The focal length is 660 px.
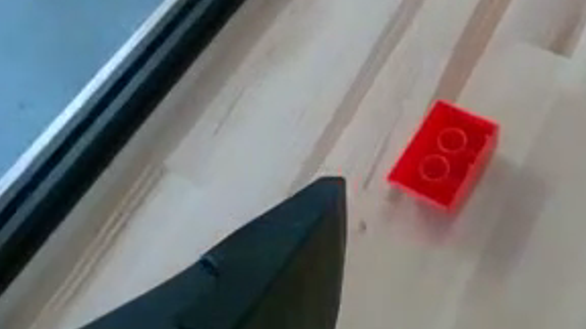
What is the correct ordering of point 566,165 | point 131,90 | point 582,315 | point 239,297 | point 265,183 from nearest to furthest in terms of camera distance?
point 239,297 → point 582,315 → point 566,165 → point 265,183 → point 131,90

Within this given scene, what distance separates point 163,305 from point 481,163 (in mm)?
238

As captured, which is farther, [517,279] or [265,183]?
[265,183]

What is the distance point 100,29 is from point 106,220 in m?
1.44

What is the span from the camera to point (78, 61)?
1.64 m

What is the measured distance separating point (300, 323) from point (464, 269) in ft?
0.70

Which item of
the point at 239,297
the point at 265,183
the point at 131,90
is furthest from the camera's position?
the point at 131,90

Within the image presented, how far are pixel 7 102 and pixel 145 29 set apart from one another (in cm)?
136.2

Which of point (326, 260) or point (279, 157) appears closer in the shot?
point (326, 260)

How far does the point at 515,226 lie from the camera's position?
28.3cm

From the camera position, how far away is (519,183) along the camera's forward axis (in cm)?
29.2

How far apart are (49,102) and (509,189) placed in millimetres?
1449

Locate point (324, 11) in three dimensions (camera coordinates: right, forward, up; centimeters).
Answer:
(1.8, 37.0, 8.7)

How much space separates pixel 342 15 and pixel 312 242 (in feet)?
0.98

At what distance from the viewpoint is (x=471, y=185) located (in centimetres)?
28.9

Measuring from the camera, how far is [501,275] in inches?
10.80

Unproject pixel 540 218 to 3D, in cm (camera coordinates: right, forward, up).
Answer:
(11.0, 28.2, -2.5)

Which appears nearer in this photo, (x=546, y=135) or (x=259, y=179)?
(x=546, y=135)

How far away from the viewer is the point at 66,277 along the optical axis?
32.2cm

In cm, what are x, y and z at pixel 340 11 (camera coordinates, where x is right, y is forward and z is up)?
(2.7, 36.8, 8.6)

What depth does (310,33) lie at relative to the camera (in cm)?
36.5

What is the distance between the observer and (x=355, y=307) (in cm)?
28.4

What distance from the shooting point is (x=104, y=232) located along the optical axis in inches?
12.97
